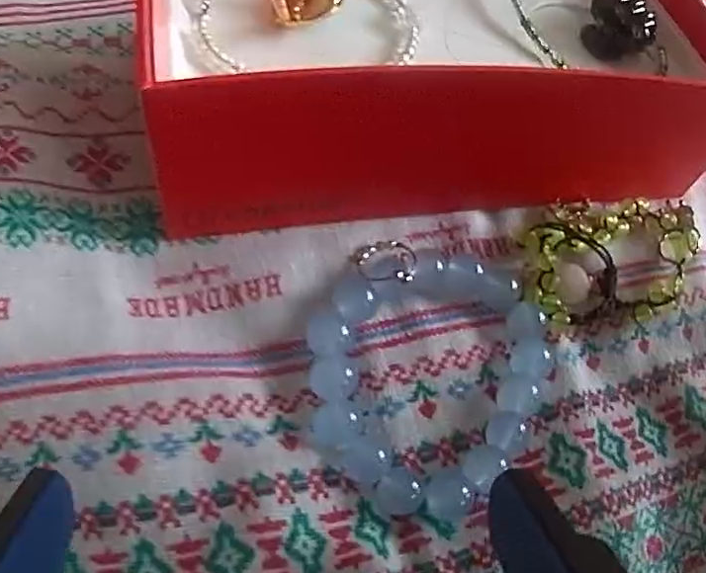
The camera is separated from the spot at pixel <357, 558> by 0.127 metres.
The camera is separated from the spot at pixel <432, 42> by 0.162 metres.
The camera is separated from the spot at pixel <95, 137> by 0.168 metres.
